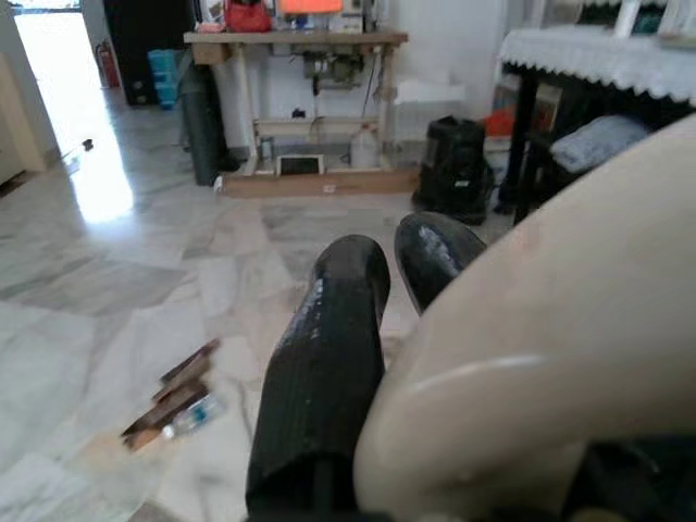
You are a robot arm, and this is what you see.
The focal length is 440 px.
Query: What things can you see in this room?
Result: I can see a wooden workbench, a table with a white lacy cloth, a black bag, a red fire extinguisher, a clear plastic bottle and some brown pieces on the floor.
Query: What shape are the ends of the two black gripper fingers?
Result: Rounded
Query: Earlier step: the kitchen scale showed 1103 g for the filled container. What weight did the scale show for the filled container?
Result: 1103 g
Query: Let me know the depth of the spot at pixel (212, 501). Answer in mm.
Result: 864
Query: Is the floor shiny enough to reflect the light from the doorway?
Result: Yes, the floor shows a bright reflection of the light coming in.
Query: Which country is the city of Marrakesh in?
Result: Marrakesh is in Morocco.
